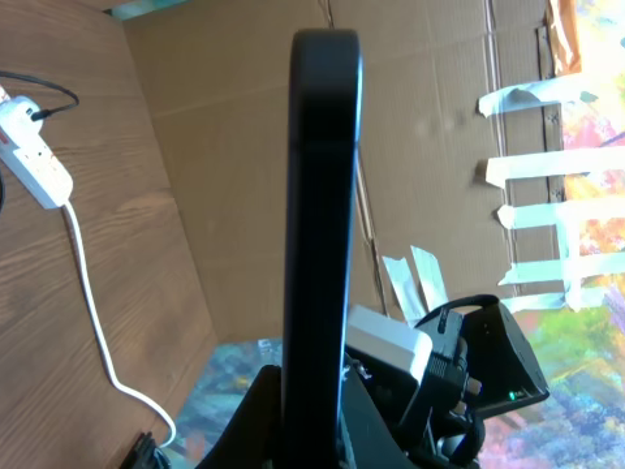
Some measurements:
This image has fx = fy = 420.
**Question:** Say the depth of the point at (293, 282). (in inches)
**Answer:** 2.4 in

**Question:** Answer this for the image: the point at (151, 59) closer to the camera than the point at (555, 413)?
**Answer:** yes

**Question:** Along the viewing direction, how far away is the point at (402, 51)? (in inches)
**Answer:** 34.7 in

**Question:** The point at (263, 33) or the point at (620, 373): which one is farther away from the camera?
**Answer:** the point at (620, 373)

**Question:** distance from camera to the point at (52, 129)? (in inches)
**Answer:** 24.7 in

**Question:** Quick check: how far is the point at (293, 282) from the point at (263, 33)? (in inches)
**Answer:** 37.1 in

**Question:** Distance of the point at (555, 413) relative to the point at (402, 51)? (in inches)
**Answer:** 38.0 in

